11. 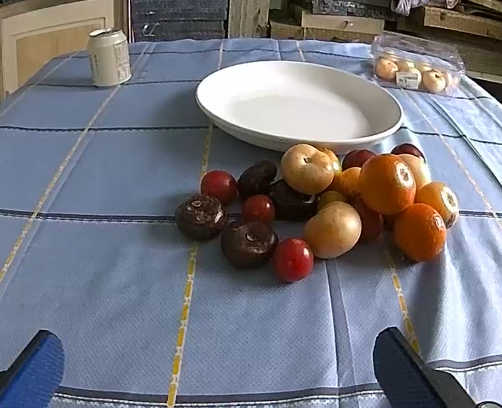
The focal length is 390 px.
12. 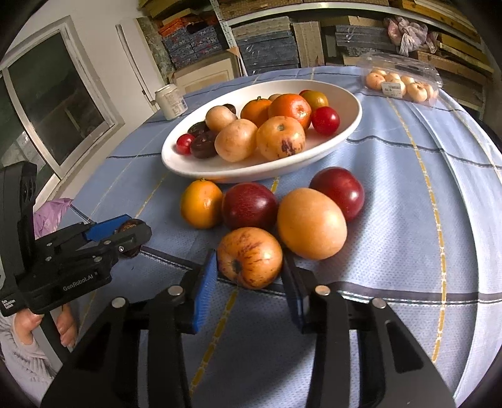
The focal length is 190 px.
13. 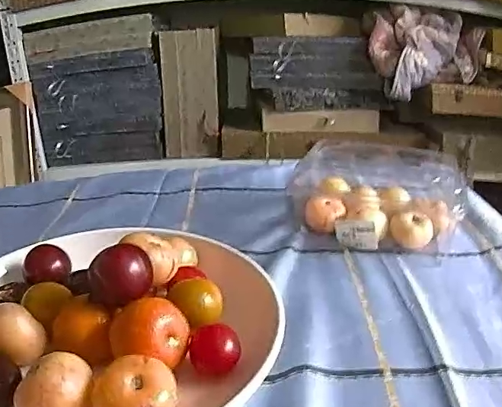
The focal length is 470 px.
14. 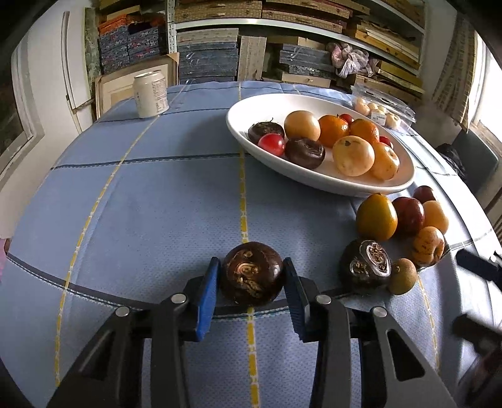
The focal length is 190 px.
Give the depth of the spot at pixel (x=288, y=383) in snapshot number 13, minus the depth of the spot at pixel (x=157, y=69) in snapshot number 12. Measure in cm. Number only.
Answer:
-90.4
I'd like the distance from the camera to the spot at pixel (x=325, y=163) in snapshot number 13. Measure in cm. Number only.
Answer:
48.2
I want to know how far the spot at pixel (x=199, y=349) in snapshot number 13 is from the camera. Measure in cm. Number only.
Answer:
25.7
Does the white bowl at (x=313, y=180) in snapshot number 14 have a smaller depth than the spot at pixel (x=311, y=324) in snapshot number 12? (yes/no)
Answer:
no
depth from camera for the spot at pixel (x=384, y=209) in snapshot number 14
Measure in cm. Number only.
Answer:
12.5
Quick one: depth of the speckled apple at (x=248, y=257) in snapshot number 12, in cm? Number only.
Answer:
10.4
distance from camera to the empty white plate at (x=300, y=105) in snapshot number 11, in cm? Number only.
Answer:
51.1
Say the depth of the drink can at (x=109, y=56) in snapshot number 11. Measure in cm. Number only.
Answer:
53.5
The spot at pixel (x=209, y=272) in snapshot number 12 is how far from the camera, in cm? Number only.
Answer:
9.7
